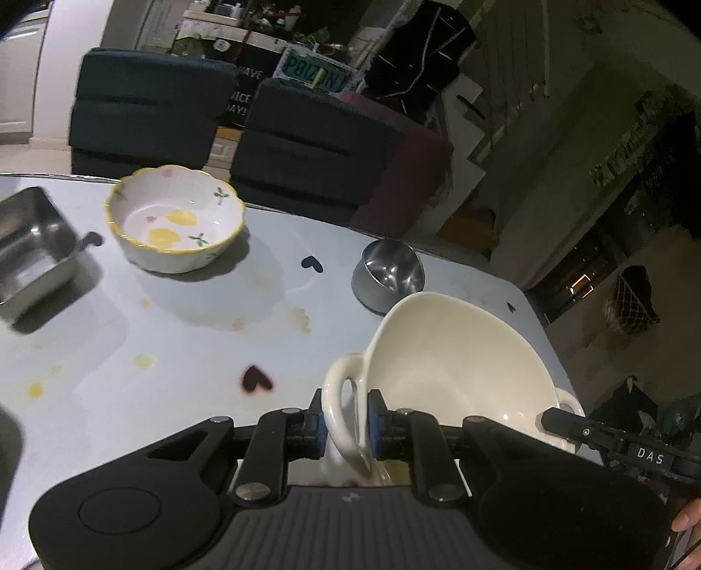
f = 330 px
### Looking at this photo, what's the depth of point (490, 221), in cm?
approximately 266.8 cm

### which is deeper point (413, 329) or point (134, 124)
point (134, 124)

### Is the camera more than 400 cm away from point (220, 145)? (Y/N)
N

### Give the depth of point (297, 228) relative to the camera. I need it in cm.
approximately 41.1 cm

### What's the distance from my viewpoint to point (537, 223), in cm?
approximately 228.1 cm

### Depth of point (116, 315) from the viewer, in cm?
approximately 22.5 cm

